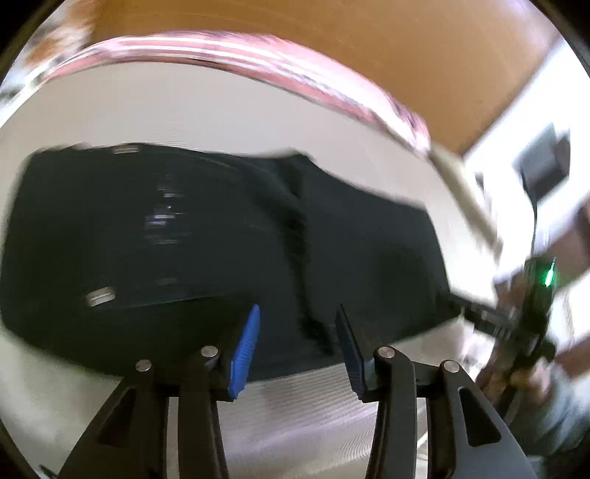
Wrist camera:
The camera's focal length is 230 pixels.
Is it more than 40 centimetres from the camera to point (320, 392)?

Nope

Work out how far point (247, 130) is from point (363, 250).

21.2 centimetres

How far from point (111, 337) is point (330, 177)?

28.2 centimetres

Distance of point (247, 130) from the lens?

26.9 centimetres

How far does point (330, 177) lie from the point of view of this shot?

27.9 centimetres

